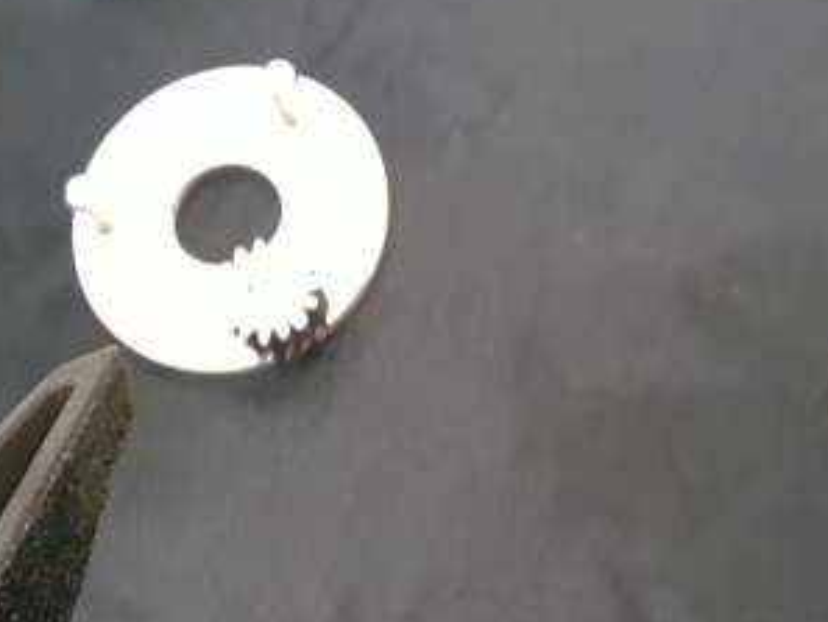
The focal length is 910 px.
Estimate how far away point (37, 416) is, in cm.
10.5
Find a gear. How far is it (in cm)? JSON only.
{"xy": [280, 327], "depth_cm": 34.5}
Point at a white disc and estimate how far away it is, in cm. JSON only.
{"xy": [243, 118], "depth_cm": 39.2}
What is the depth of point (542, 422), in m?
0.354
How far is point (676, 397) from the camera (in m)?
0.349
